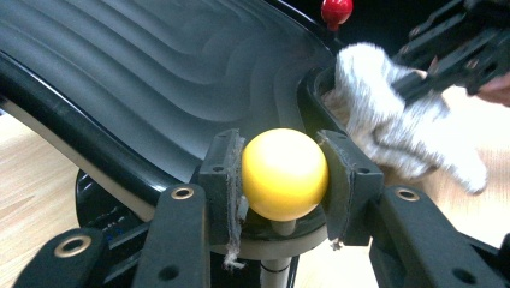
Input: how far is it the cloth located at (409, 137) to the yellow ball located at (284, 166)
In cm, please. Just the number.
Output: 16.2
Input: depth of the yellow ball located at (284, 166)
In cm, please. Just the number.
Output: 8.5
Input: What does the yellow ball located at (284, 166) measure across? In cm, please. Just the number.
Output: 2.9
